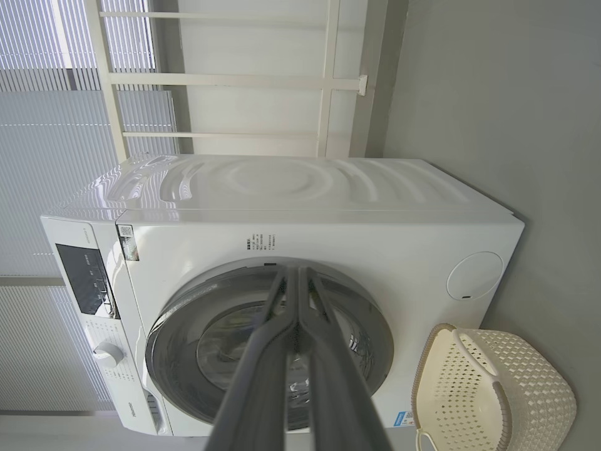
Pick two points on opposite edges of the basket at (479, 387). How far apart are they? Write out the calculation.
Physical span ≈ 26.5 cm
Edge pixels: (413, 387), (570, 387)
Span in the image = 570 − 413 = 157 px
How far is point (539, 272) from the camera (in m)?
0.481
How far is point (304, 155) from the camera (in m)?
1.145
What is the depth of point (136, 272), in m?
0.490
